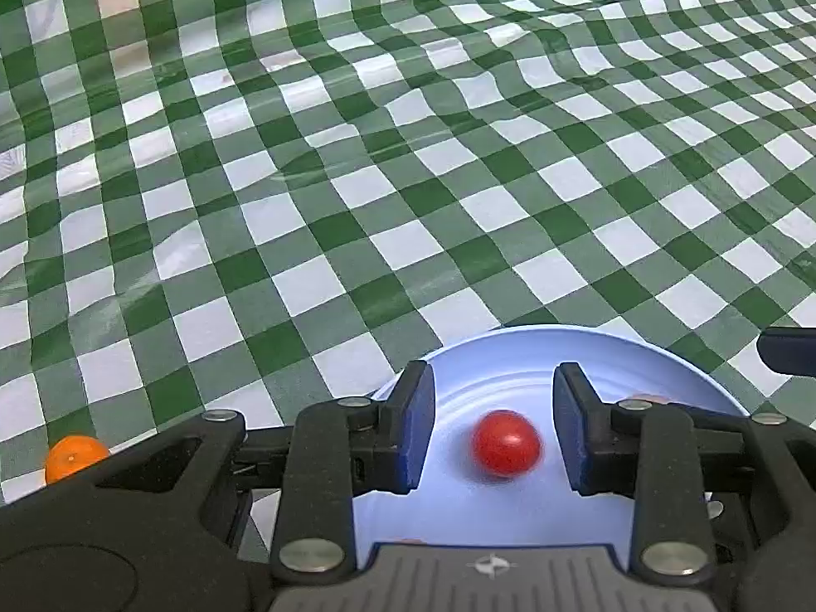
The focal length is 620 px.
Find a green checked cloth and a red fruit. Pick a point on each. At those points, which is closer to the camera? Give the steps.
Green checked cloth: pixel (294, 34), depth ≈ 49.6 cm
Red fruit: pixel (506, 446), depth ≈ 23.7 cm
Compare the depths: 23.7 < 49.6
Closer to the camera: red fruit
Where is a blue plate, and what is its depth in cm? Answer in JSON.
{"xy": [460, 506], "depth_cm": 24.2}
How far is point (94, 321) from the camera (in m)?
0.285
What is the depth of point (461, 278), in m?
0.336
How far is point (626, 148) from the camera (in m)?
0.432
